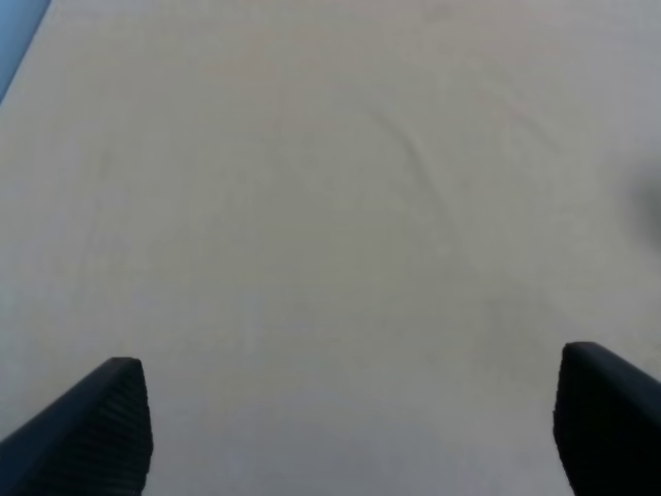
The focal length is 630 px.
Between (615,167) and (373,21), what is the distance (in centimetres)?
23.7

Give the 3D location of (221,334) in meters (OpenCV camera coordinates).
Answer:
(-0.069, 0.052, 0.389)

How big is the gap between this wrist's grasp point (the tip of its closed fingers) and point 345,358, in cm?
26.6

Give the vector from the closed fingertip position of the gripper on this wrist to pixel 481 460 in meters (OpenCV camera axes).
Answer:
(0.079, 0.090, 0.234)

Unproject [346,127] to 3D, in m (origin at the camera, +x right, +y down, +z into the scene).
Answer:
(0.010, -0.094, 0.485)

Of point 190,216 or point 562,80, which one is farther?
point 562,80

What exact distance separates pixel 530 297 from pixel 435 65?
222 mm

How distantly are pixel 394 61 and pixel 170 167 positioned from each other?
207mm

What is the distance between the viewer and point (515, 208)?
1.474 feet

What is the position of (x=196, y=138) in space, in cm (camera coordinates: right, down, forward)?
(-10.3, -8.3, 47.3)

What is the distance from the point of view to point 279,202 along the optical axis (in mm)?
445

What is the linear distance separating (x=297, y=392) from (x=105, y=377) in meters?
0.269

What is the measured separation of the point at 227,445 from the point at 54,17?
40.2cm

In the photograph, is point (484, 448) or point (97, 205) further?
point (97, 205)

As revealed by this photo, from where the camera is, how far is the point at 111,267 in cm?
41.1

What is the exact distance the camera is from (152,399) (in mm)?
365

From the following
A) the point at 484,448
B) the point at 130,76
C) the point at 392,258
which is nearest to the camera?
the point at 484,448

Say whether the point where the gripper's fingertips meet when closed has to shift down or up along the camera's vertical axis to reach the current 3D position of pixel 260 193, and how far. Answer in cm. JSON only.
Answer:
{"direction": "up", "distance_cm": 6.8}

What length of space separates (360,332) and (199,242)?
0.125m

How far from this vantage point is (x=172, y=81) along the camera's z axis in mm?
505

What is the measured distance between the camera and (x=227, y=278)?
0.410 meters

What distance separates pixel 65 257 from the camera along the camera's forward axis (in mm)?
413

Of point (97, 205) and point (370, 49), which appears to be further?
point (370, 49)

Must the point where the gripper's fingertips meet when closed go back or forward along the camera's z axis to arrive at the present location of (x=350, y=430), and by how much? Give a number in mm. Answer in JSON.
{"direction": "forward", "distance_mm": 240}

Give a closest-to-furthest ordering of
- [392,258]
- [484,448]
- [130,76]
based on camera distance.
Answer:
1. [484,448]
2. [392,258]
3. [130,76]

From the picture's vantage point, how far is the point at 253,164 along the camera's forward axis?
0.462 metres

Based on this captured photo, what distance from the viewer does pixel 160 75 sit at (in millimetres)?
508
